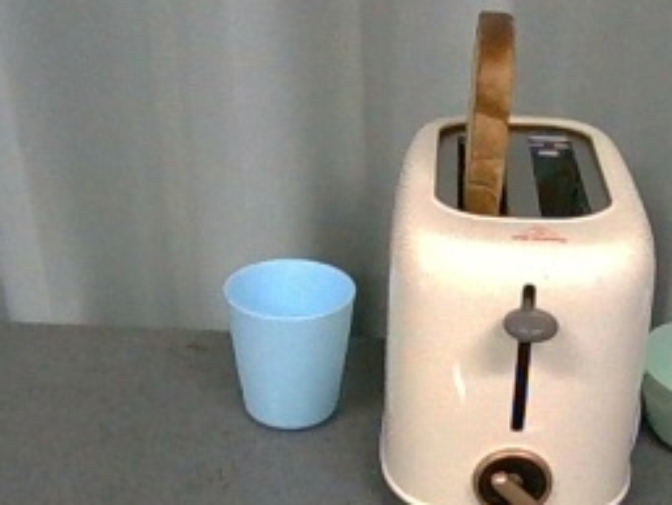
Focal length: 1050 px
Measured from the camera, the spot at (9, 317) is 78 centimetres away.
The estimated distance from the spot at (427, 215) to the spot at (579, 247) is 8 centimetres.
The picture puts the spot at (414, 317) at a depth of 51 centimetres.
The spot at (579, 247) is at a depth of 48 centimetres.
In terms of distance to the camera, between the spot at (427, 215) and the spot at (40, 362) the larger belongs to the spot at (40, 362).
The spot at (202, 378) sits 70 centimetres from the camera.
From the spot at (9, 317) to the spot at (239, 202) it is 21 centimetres.
